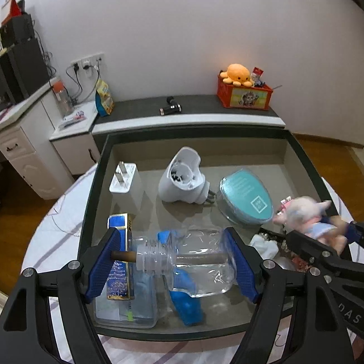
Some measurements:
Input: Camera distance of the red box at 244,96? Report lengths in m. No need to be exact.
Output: 0.93
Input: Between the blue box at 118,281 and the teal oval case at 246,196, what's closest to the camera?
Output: blue box
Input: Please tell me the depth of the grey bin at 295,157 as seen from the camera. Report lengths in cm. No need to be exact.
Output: 22
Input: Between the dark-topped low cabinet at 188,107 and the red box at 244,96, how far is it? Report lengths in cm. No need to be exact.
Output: 36
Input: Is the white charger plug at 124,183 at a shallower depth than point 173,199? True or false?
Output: True.
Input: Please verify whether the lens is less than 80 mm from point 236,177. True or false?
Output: False.
